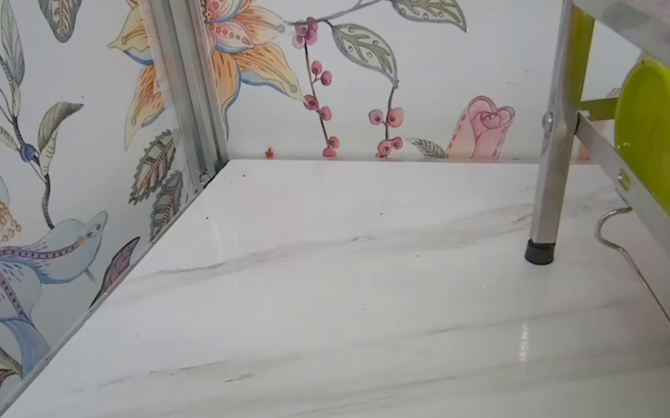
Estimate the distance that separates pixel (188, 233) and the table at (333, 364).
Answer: 187 millimetres
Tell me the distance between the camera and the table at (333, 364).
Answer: 273 millimetres
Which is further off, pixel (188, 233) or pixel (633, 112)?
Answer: pixel (188, 233)
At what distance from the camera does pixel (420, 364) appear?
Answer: 270 millimetres
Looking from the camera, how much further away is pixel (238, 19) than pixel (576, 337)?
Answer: 222 millimetres
